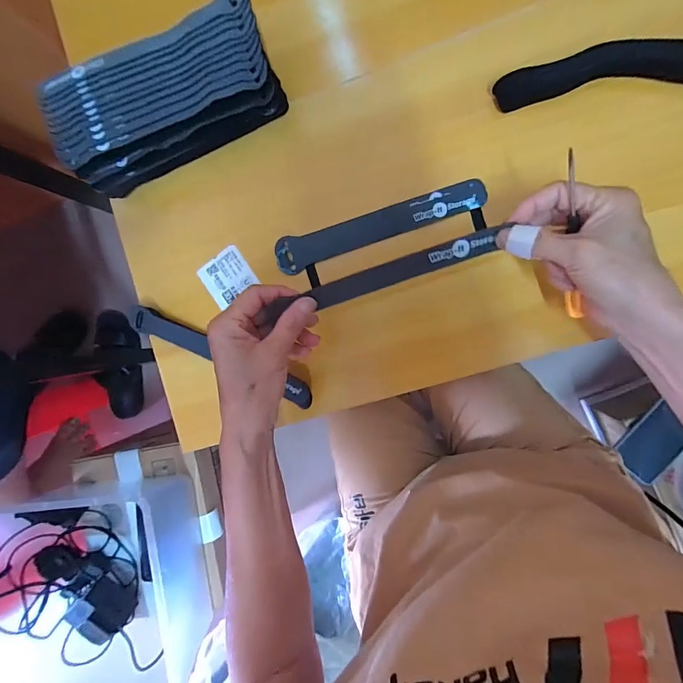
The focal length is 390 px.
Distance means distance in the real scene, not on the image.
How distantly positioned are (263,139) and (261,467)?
30.8 cm

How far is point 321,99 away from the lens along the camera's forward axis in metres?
0.37

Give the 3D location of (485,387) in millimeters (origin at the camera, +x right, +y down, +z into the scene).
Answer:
(162, 51, 433)

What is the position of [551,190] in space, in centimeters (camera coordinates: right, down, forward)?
(14.8, -10.7, 26.8)

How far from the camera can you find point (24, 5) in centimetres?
56.0

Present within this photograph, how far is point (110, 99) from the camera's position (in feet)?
1.10

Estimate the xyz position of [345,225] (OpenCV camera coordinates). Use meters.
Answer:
(0.004, -0.113, 0.373)

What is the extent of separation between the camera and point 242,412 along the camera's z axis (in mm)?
273

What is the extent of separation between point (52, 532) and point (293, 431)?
0.46 metres

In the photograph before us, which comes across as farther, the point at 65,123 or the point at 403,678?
the point at 65,123

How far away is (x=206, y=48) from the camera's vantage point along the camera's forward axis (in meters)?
0.32

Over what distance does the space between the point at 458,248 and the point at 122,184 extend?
0.32 m

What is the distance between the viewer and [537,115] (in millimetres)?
339

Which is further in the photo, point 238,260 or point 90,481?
point 90,481

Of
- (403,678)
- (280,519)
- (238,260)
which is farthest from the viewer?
(238,260)

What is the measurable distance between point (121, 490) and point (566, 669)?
2.200 feet

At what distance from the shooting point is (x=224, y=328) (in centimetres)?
28.0

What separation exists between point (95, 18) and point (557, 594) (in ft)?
2.14

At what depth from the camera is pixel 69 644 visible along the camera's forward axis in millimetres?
631

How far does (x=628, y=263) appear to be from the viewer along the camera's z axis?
238 mm

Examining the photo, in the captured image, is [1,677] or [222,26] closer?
[222,26]

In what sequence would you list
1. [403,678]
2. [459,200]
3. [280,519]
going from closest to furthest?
[403,678], [280,519], [459,200]

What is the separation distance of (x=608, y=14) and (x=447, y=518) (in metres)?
0.47
